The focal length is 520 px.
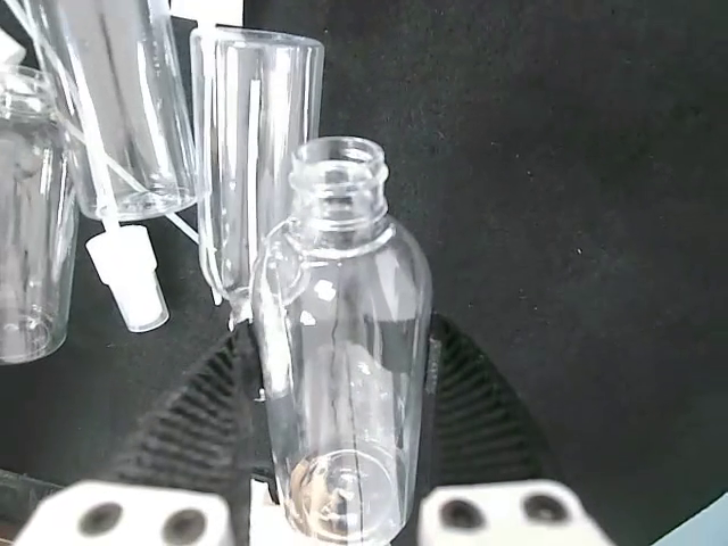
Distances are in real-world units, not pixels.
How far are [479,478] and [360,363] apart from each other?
3.7cm

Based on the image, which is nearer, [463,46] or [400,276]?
[400,276]

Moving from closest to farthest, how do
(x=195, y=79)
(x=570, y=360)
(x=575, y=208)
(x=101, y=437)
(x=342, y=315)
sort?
(x=342, y=315) → (x=195, y=79) → (x=575, y=208) → (x=570, y=360) → (x=101, y=437)

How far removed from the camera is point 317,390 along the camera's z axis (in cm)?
11.7

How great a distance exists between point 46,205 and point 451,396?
0.173 m

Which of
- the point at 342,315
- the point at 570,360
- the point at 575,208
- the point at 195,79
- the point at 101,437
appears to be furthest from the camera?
the point at 101,437

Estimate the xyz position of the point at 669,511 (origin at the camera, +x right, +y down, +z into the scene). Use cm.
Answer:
(16.5, 12.9, 27.2)

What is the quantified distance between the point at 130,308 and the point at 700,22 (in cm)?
24.4

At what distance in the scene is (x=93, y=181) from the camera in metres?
0.187

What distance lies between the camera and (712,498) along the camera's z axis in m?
0.267

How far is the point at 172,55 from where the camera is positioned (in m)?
0.181

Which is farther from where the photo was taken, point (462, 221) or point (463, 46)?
point (462, 221)

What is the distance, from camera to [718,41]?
0.588ft

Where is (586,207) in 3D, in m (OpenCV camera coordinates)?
(0.091, -0.024, 0.205)

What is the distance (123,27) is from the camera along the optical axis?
0.547 feet

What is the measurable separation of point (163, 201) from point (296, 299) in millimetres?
105

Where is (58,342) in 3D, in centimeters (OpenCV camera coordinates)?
(-13.4, 3.4, 23.4)

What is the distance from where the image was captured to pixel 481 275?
219 mm

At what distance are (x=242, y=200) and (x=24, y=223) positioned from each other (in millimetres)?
85

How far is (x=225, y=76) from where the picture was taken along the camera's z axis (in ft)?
0.571

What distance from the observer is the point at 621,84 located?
0.187 meters

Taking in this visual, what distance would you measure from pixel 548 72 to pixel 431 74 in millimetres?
42

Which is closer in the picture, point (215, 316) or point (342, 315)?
point (342, 315)
